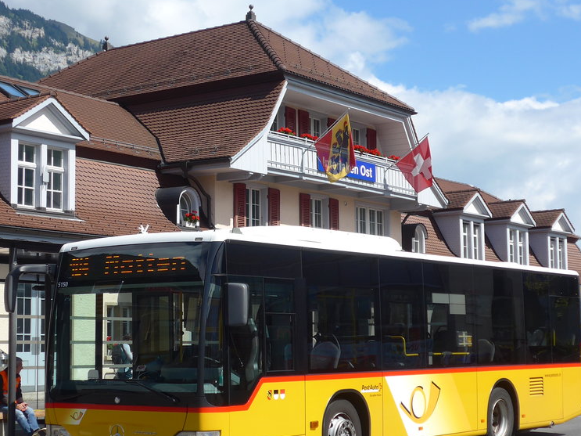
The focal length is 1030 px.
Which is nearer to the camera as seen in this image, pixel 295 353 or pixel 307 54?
pixel 295 353

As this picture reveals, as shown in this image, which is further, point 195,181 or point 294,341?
point 195,181

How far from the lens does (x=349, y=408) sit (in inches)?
502

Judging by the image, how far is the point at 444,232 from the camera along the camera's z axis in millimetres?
44001

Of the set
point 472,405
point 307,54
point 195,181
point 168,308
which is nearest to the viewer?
point 168,308

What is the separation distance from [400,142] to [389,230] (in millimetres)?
3349

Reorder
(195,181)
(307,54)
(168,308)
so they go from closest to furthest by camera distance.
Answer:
(168,308) → (195,181) → (307,54)

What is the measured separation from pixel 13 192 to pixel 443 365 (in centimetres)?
1340

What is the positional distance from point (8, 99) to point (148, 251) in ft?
57.0

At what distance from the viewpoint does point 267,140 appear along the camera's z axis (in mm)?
30398

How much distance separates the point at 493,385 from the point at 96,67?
86.8ft

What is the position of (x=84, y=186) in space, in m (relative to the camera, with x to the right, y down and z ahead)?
(-5.31, -0.81, 26.41)

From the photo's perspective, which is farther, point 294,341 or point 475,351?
point 475,351

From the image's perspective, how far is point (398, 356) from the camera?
44.9 ft

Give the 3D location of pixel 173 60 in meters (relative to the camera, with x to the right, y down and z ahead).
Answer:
(-4.04, -5.45, 35.79)

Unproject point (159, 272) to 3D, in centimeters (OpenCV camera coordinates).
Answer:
(-146, 60, 1142)

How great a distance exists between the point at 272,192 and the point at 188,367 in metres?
21.4

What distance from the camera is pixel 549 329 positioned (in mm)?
17462

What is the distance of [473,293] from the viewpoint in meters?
15.6

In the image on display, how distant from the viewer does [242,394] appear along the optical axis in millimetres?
11096

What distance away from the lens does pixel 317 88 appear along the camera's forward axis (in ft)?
107

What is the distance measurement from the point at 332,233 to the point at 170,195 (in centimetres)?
1570

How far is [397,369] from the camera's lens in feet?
44.8
